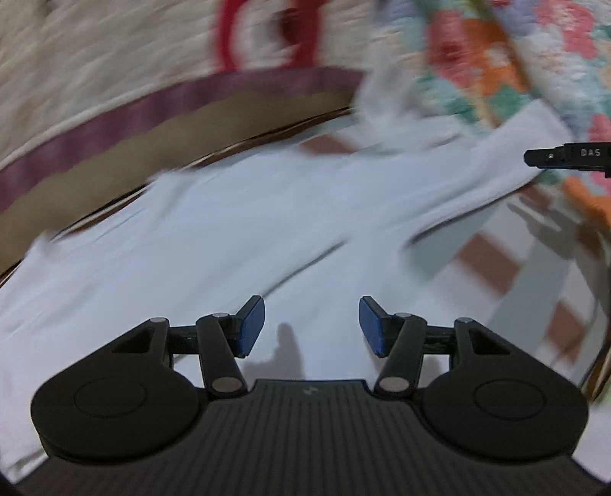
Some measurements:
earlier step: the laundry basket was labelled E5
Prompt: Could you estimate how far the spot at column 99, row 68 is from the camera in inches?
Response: roughly 8.2 inches

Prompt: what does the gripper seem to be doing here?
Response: handling a white cloth

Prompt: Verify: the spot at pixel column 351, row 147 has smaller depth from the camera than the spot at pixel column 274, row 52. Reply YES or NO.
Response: NO

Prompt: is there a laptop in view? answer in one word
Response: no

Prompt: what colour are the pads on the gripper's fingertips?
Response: dark blue

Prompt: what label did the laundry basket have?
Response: the laundry basket was labelled E5.

